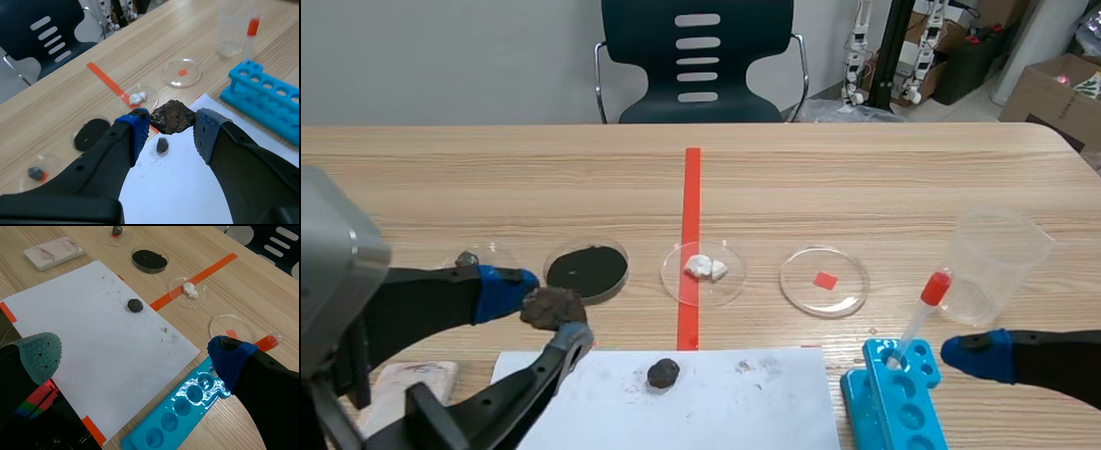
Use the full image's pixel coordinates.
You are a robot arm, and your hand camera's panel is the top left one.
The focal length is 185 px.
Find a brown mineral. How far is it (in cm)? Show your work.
Location: (172, 117)
Edges: (164, 104), (181, 132)
Span in pixels = sqrt((181 - 164)^2 + (132 - 104)^2) = 33 px
True span ≈ 2.6 cm
Depth = focal length * true span / span in pixels = 185 * 2.6 / 33 = 14.6 cm
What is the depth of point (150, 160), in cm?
33.0
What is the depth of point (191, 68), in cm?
44.2
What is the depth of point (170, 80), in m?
0.433
